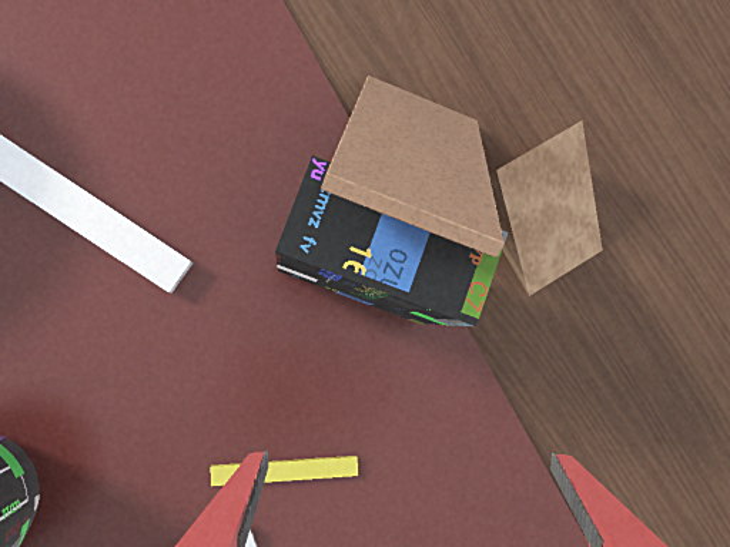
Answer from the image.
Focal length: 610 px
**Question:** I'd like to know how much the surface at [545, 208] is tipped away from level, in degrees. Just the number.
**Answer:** 35

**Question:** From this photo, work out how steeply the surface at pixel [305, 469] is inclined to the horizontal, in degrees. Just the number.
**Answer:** 1

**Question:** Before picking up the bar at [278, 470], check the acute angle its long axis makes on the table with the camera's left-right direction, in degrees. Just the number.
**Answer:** 2

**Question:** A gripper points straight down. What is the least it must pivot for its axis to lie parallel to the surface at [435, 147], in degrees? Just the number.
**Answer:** 36

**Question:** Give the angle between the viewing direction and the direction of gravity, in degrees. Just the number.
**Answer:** 9

